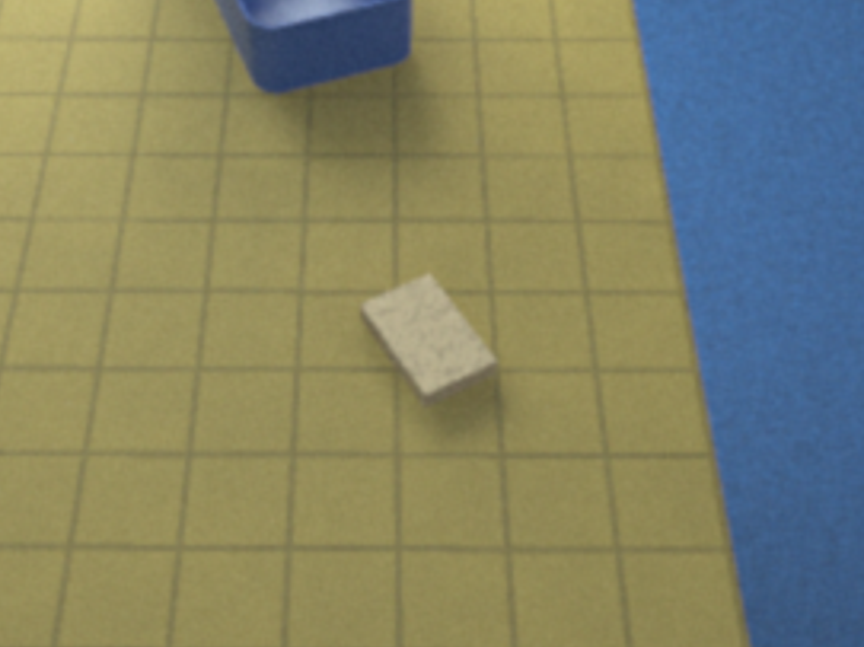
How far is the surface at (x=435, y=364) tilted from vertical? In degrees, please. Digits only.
90
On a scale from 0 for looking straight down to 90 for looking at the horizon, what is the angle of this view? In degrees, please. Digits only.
37
